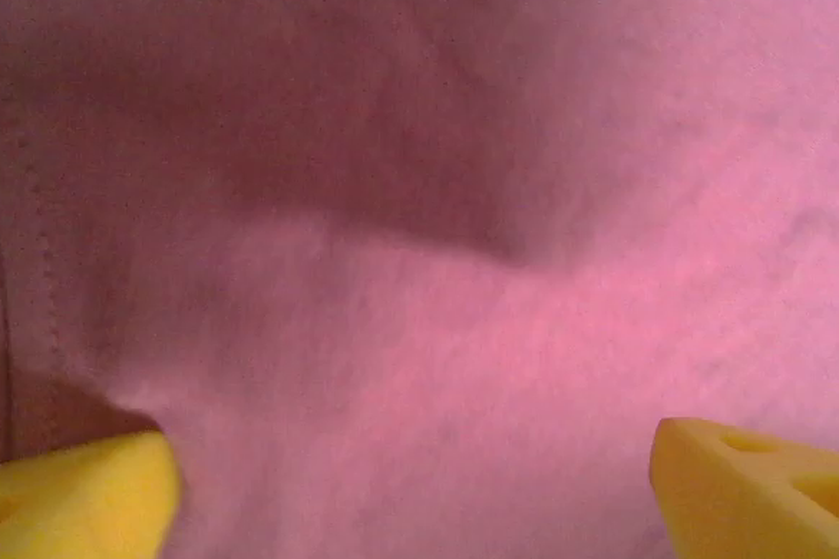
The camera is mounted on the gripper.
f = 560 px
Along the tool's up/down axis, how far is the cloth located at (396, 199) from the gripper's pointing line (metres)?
You need 0.036 metres up.

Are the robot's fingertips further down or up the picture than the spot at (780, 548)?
In the picture, the robot's fingertips appear further up.

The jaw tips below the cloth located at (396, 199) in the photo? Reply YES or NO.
YES.

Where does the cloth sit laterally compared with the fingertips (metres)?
Estimate: 0.002 metres left.

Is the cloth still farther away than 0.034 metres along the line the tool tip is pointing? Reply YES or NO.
NO

